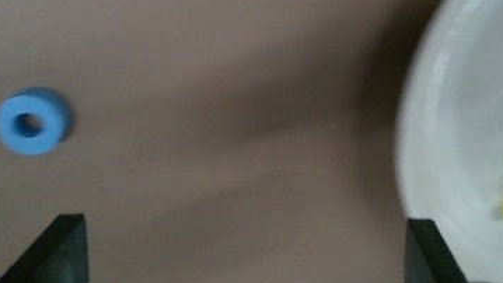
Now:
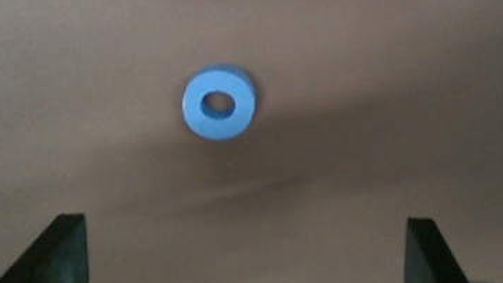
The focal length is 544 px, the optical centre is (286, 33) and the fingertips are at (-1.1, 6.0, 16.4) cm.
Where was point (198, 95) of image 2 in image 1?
[8, 119]
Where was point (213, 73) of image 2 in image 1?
[17, 98]
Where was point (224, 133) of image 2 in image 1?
[40, 149]
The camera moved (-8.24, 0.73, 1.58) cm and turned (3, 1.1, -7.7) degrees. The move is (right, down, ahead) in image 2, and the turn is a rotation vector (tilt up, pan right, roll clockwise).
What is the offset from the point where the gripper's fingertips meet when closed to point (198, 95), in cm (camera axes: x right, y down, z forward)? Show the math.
Same point in image 1: (8, 119)
Lens distortion: small
With the camera's turn undone = (8, 119) rotated by (-3, -1.1, 7.7) degrees = (-19, 110)
Shift in x = -19 - 198 = -217 px
Pixels from centre = -19 - 286 = -305 px
Depth = (focal length * move right - pixels from centre * move ahead) / shift = (544 * (-8.24) - (-305) * 1.58) / (-217) = (-4482.56 - (-481.9)) / (-217) = -4000.66 / (-217) = 18.4 cm
Right of the camera = (x - centre x) * depth / focal length = (198 - 286) * 18.4 / 544 = -3.0 cm
Down from the camera = (y - centre y) * depth / focal length = (95 - 33) * 18.4 / 544 = 2.1 cm
Offset = (right, down, depth) - fingertips = (-3.0, 2.1, 18.4) - (-1.1, 6.0, 16.4) = (-1.9, -3.9, 2.0) cm
Between the fingers? no
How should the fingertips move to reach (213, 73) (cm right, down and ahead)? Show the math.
Same point in image 1: (17, 98)
Lens distortion: small
With the camera's turn undone = (17, 98) rotated by (-3, -1.1, 7.7) degrees = (-6, 90)
Shift in x = -6 - 213 = -219 px
Pixels from centre = -6 - 286 = -292 px
Depth = (focal length * move right - pixels from centre * move ahead) / shift = (544 * (-8.24) - (-292) * 1.58) / (-219) = (-4482.56 - (-461.36)) / (-219) = -4021.2 / (-219) = 18.4 cm
Right of the camera = (x - centre x) * depth / focal length = (213 - 286) * 18.4 / 544 = -2.5 cm
Down from the camera = (y - centre y) * depth / focal length = (73 - 33) * 18.4 / 544 = 1.4 cm
Offset = (right, down, depth) - fingertips = (-2.5, 1.4, 18.4) - (-1.1, 6.0, 16.4) = (-1.4, -4.6, 2.0) cm
Between the fingers? no
